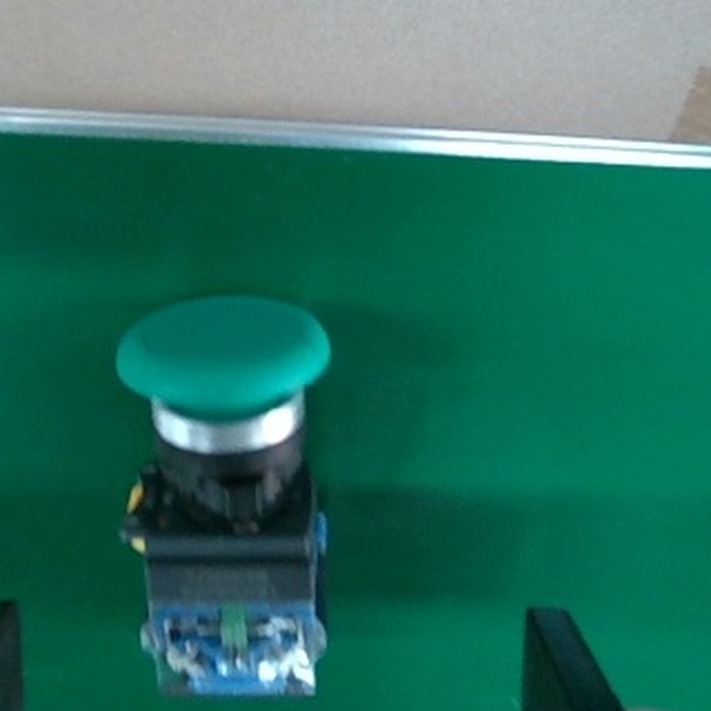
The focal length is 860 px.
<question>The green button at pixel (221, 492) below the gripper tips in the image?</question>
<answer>No.</answer>
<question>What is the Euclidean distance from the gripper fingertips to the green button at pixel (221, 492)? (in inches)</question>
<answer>1.1 inches.</answer>
